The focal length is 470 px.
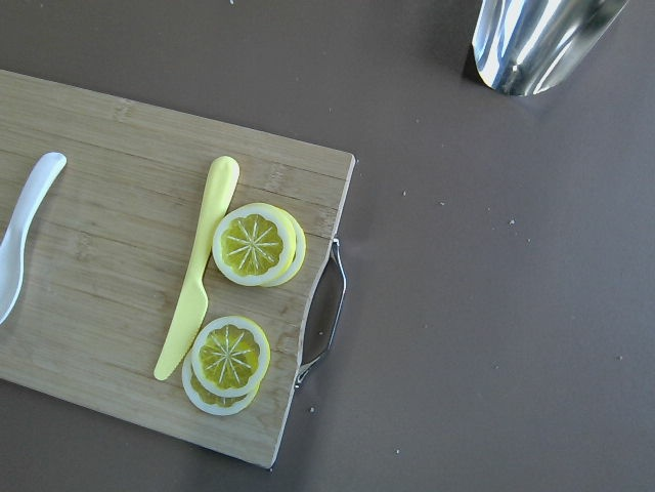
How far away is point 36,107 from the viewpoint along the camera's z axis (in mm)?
378

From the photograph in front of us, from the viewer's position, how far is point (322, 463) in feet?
1.166

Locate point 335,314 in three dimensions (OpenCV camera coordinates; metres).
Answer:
(0.005, 0.053, 0.359)

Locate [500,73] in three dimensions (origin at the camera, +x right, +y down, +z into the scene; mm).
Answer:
(124, -124, 342)

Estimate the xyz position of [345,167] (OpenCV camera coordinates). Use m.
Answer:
(0.012, -0.056, 0.347)

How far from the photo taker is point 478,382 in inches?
13.62

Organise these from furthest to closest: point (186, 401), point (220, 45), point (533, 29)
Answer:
point (220, 45) → point (186, 401) → point (533, 29)

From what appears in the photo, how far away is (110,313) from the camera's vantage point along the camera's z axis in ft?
1.195

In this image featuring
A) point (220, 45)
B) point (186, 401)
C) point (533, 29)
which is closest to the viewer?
point (533, 29)

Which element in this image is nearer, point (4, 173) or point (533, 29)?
point (533, 29)

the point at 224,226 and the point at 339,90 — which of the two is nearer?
the point at 224,226

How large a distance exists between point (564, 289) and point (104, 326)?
0.345 m

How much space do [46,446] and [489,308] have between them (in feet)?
1.194

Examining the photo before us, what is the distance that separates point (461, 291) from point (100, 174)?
0.952ft

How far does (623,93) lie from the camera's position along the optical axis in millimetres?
343

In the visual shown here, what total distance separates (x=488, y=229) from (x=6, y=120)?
0.390m

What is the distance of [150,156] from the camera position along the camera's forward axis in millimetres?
365

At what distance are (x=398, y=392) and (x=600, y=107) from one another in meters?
0.256

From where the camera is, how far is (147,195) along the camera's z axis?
364mm

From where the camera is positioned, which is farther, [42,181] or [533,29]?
[42,181]

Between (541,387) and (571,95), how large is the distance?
214 millimetres

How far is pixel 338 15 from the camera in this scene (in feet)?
1.211

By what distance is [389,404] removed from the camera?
1.155ft
